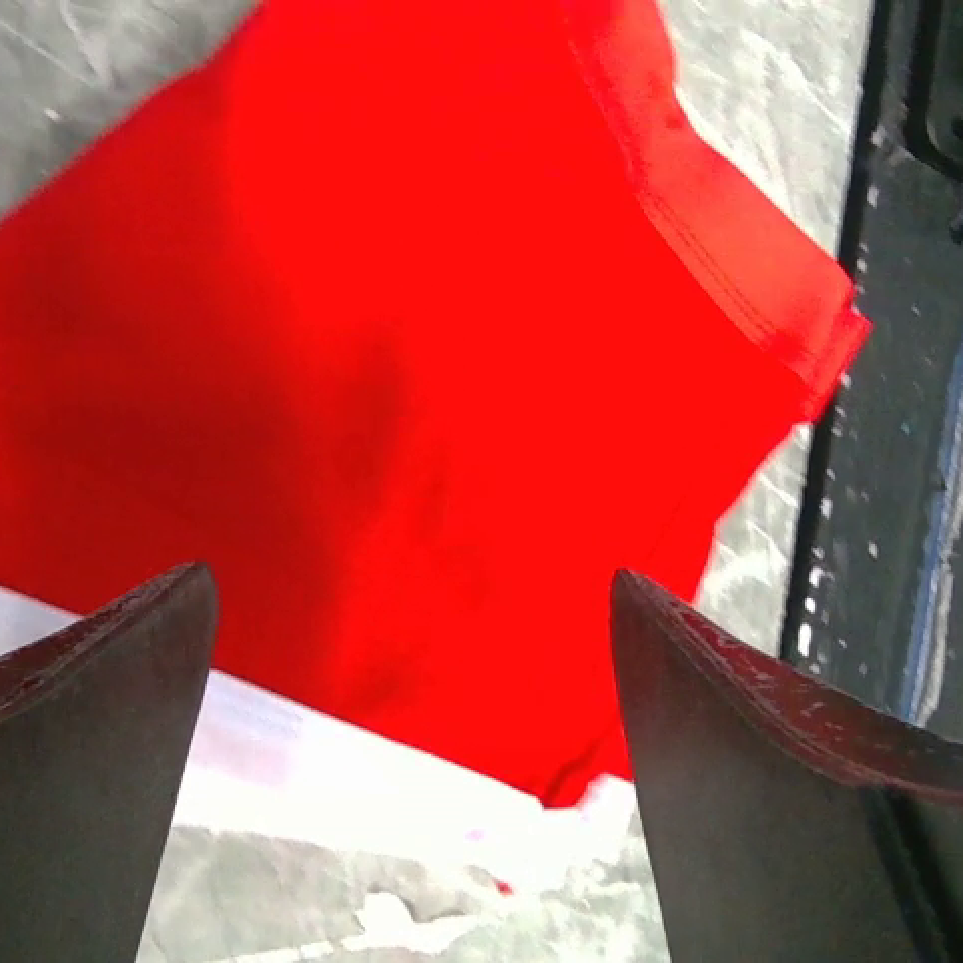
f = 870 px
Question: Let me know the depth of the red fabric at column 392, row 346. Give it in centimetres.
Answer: 18.7 cm

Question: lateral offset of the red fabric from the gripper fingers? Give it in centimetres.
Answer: 0.6 cm left

